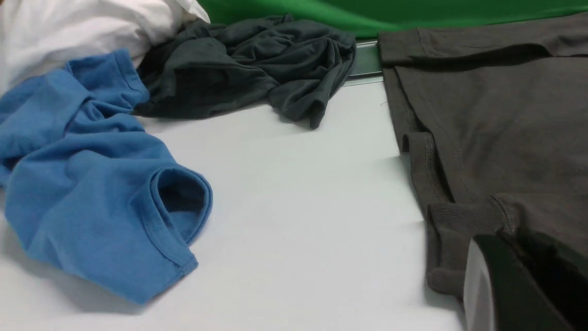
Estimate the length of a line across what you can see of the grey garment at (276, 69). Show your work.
Actual size ≈ 22.9 cm
Edge pixels: (144, 60), (348, 74)
Apparent size = √((348 - 144)² + (74 - 60)²) = 204 px
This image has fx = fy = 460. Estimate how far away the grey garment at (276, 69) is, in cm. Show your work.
Distance = focal length · actual size / apparent size = 460 · 22.9 / 204 = 51.6 cm
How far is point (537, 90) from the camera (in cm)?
48.0
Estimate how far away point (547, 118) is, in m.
0.431
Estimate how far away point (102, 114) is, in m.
0.428
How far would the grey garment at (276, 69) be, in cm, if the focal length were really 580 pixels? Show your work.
Distance = focal length · actual size / apparent size = 580 · 22.9 / 204 = 65.1 cm
